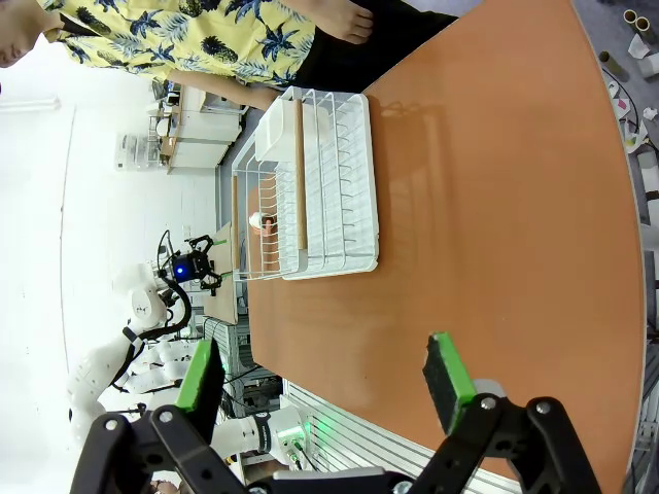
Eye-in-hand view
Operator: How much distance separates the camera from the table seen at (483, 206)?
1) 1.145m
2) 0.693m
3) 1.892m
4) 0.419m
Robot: 4
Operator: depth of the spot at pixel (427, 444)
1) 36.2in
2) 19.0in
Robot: 2
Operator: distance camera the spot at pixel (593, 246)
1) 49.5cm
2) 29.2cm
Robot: 2
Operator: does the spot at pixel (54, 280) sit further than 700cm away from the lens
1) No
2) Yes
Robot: 1
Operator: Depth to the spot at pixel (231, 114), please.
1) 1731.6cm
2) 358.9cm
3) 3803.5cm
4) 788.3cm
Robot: 2
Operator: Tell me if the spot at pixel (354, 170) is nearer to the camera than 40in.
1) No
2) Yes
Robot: 2
